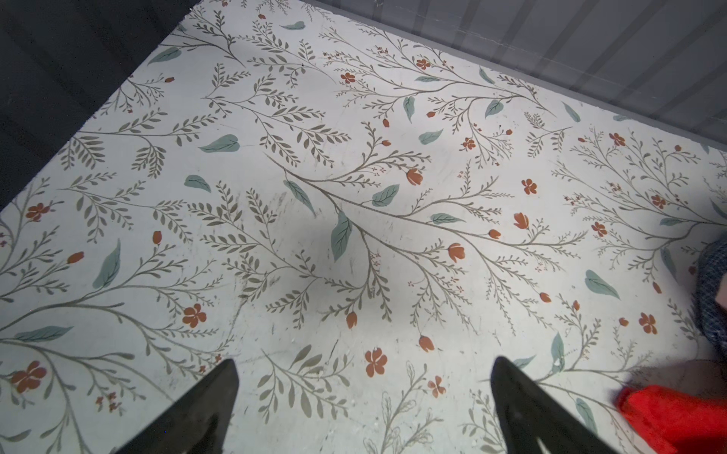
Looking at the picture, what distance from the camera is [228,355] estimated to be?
0.168 metres

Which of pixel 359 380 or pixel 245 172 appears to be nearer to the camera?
pixel 359 380

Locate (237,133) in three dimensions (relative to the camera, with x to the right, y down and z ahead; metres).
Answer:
(-0.113, -0.078, 0.229)

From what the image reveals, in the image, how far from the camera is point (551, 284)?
0.216 meters

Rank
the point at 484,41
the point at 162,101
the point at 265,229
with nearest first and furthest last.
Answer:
the point at 265,229
the point at 162,101
the point at 484,41

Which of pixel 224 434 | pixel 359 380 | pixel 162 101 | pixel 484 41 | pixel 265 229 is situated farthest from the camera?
pixel 484 41

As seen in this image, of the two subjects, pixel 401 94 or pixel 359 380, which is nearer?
pixel 359 380

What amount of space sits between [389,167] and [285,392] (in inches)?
7.25

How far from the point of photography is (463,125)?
26.9cm

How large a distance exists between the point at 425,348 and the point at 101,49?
390 millimetres

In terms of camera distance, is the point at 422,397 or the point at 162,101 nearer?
the point at 422,397

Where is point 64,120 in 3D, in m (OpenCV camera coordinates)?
(-0.276, -0.091, 0.235)

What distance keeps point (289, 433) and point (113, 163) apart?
0.232 metres

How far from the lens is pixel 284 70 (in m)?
0.264

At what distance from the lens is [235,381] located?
9.5cm

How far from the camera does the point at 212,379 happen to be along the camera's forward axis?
82mm

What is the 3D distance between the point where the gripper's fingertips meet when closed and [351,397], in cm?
9.3

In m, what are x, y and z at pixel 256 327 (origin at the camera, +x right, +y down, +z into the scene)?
(-0.074, 0.065, 0.176)

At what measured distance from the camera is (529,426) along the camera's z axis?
0.071m

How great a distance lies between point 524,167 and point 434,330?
7.20 inches

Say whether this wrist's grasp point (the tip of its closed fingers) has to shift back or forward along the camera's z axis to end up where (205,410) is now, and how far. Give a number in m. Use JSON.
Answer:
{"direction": "back", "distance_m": 0.017}

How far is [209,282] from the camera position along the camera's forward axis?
0.599 ft

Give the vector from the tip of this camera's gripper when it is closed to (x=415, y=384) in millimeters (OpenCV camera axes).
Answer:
(36, 51, 82)

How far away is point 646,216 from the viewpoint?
25.7 centimetres

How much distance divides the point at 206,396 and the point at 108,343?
0.144m

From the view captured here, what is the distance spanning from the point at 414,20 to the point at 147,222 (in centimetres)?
36.7

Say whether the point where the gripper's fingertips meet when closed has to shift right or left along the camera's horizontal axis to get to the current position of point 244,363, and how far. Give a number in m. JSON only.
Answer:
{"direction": "left", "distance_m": 0.078}
